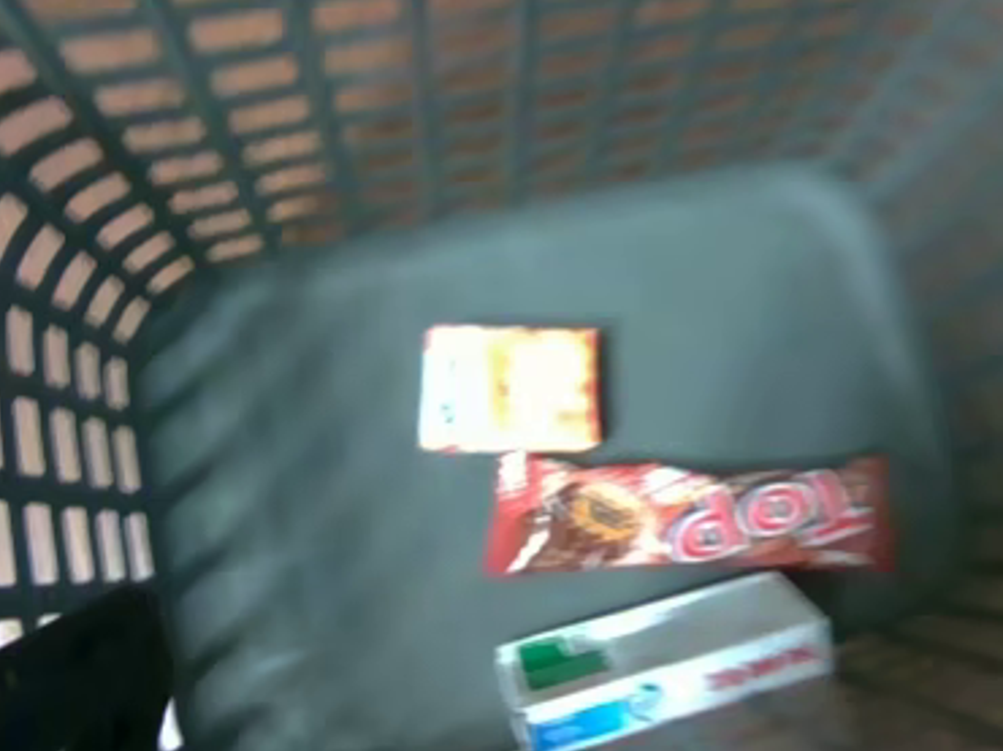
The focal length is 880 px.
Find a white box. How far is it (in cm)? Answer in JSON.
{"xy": [727, 643], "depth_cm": 34.3}
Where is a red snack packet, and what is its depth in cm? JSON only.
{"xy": [605, 516], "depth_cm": 38.1}
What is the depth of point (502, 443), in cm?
37.4
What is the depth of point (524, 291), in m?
0.423
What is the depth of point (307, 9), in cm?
26.3
